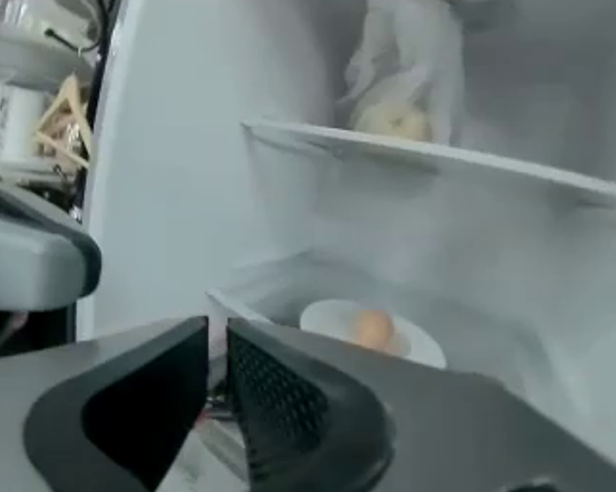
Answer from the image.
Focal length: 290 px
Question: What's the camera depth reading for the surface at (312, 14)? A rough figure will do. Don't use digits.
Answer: Thirty-three centimetres

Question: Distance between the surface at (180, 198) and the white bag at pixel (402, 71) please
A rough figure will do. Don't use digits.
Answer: Twenty-eight centimetres

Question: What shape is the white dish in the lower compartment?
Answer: The white dish is round with a smooth edge.

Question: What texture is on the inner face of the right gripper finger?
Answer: A grid of small raised bumps

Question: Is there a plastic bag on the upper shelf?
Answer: Yes, there is.

